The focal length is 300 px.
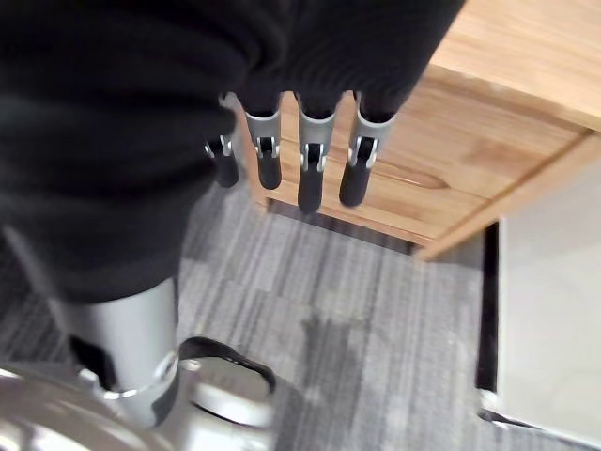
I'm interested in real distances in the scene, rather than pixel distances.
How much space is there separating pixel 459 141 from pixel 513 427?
543 mm

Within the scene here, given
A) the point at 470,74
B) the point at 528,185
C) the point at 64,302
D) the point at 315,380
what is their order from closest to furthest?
the point at 64,302 → the point at 470,74 → the point at 528,185 → the point at 315,380

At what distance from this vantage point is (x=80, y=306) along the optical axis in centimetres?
6.5

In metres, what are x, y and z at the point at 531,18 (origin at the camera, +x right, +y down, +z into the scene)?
(0.239, -0.217, 0.284)

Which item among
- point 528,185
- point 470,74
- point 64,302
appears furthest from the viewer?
point 528,185

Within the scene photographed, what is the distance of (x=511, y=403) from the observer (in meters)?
0.534

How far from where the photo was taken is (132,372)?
0.275ft

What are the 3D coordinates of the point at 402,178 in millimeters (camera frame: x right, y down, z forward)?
(169, -90, 432)

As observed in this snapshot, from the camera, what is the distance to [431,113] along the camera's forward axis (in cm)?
31.7

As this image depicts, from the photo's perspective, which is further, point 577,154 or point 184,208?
point 577,154

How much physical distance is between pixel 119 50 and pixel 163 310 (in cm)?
6.2

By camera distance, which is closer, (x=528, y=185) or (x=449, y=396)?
(x=528, y=185)

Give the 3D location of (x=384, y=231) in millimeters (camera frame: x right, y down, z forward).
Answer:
(204, -18, 615)

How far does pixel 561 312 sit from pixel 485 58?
1.462 feet

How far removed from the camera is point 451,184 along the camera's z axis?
1.364ft

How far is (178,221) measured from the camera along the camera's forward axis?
0.068m

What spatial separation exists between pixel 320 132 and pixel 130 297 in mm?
95

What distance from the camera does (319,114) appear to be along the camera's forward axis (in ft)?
0.361

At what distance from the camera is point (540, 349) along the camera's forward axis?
50.5 centimetres

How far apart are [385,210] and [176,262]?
50.2cm

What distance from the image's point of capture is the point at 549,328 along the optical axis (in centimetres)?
49.7

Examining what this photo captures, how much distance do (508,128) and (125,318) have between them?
1.246 feet

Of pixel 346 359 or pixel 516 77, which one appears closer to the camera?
pixel 516 77
